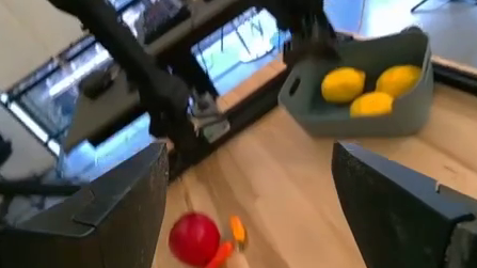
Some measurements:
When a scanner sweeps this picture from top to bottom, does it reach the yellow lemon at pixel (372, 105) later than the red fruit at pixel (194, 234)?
No
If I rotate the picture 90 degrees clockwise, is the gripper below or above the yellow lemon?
Above
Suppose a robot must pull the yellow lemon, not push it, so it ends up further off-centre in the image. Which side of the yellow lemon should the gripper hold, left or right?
Right
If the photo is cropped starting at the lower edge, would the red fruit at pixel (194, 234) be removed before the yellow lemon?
Yes
